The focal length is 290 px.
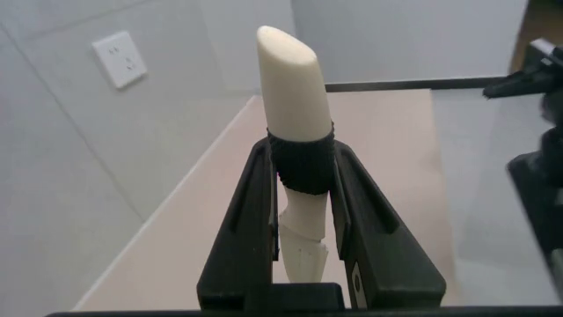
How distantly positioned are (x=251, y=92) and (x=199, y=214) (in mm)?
513

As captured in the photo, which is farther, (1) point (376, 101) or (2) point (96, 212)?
(1) point (376, 101)

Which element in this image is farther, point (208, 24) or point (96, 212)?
point (208, 24)

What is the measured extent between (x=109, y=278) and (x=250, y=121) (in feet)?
1.895

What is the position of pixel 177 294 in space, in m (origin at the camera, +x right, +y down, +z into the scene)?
(-0.183, 0.237, 0.513)

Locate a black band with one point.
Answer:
(303, 163)

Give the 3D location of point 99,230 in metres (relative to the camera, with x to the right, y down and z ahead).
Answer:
(-0.331, 0.126, 0.527)

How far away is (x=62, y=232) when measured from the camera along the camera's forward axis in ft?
1.544

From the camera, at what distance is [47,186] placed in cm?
44.8

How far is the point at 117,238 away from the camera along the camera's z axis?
55.9 cm

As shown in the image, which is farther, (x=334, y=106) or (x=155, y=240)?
(x=334, y=106)

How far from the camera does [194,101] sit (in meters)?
0.749

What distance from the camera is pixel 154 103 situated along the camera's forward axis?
2.056ft

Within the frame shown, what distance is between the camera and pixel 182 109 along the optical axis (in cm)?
70.9

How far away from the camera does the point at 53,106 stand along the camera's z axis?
17.68 inches

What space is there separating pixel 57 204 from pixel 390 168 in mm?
632

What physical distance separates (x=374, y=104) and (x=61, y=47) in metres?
0.765

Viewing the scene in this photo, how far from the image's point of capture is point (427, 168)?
1.995 feet
